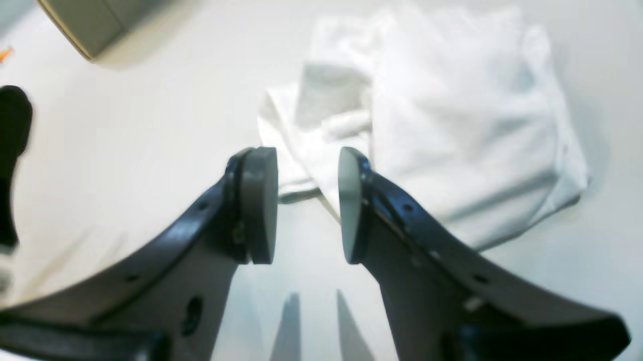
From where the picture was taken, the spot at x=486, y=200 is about 7 inches away.
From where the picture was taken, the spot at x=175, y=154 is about 13 inches away.
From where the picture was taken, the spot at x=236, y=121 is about 13 inches away.
